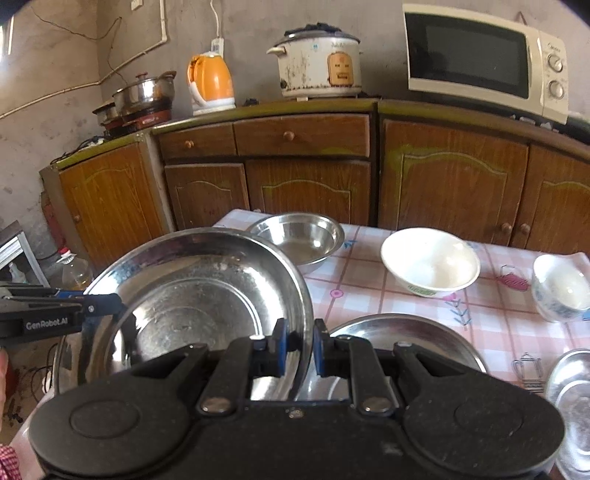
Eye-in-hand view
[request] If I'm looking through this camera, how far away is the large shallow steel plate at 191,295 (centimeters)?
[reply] Approx. 19.9 centimetres.
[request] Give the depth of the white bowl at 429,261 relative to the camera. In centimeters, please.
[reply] Approx. 41.7 centimetres.
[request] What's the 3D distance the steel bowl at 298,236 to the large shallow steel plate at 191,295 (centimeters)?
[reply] Approx. 32.2 centimetres.
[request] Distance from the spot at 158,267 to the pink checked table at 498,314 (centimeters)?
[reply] Approx. 44.2 centimetres.
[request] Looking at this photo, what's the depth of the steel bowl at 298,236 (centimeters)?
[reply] Approx. 50.1 centimetres.
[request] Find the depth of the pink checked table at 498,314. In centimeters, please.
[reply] Approx. 32.5 centimetres.
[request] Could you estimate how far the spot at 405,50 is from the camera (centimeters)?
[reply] Approx. 77.0 centimetres.
